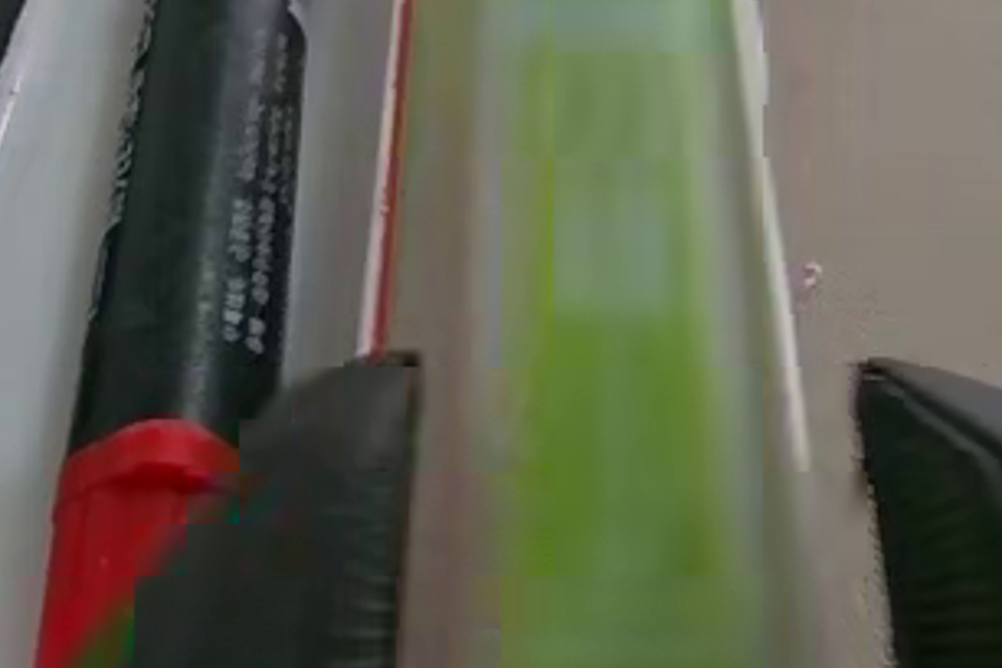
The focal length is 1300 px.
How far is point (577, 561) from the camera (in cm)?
10.3
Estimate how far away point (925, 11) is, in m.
0.166
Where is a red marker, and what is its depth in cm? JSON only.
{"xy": [204, 148], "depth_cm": 12.5}
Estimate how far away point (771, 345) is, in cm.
11.6
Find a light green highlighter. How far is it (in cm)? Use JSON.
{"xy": [613, 279], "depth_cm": 11.8}
